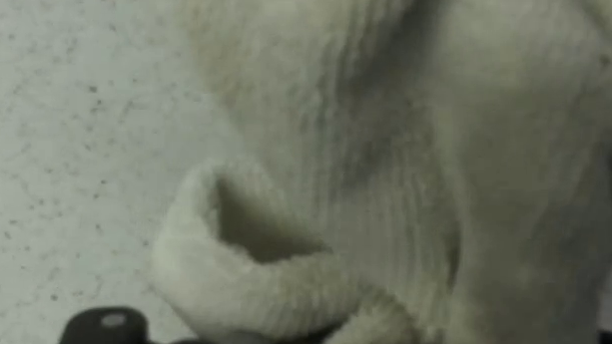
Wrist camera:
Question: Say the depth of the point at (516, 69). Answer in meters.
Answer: Somewhere near 0.104 metres.

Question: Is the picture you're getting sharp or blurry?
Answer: It's rather blurry, and a bit dim.

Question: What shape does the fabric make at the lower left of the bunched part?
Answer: It curls into a rounded loop with a hollow opening.

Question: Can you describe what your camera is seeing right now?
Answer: I see soft, ribbed, off-white fabric, possibly a sock or towel, bunched up on a pale speckled surface, with a dark object at the bottom edge.

